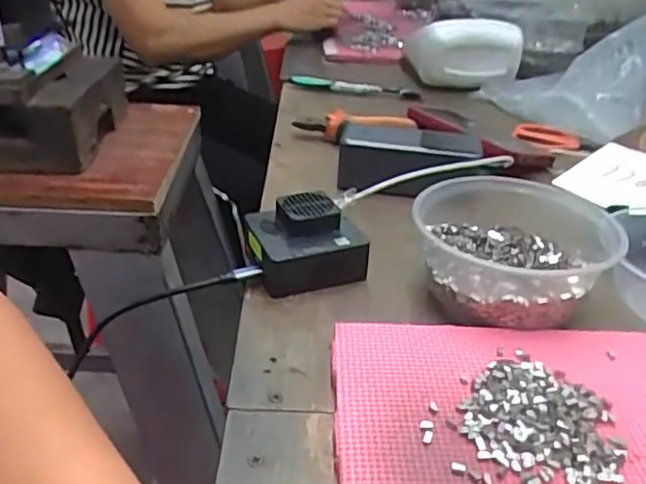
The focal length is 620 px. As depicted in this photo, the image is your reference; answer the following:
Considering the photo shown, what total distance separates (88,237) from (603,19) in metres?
0.875

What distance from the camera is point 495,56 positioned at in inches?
35.54

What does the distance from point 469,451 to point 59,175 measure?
1.758ft

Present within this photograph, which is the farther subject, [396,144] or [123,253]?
[123,253]

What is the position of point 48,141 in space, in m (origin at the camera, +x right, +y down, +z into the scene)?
(-0.303, -0.111, 0.673)

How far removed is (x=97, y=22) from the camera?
3.468 feet

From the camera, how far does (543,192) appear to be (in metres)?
0.477

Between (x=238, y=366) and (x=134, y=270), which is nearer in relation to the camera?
(x=238, y=366)

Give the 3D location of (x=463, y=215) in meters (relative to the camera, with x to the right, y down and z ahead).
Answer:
(0.108, -0.020, 0.476)

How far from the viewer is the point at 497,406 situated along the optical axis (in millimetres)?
332

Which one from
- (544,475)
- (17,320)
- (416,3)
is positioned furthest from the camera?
(416,3)

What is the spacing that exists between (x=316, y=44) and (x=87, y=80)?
519 mm

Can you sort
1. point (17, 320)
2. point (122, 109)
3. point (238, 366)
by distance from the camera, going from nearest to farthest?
point (17, 320) → point (238, 366) → point (122, 109)

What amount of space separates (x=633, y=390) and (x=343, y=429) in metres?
0.169

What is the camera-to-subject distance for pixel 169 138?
0.807 meters

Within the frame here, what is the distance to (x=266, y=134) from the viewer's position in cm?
102.0

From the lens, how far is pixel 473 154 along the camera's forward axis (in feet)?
1.826

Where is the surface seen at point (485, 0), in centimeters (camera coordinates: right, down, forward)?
(34.6, -51.4, 132.0)

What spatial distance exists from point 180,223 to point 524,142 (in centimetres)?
54.2

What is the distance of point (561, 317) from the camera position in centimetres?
40.2

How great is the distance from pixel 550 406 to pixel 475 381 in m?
0.041

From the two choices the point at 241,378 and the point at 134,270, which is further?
the point at 134,270

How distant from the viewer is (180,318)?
68.9 centimetres
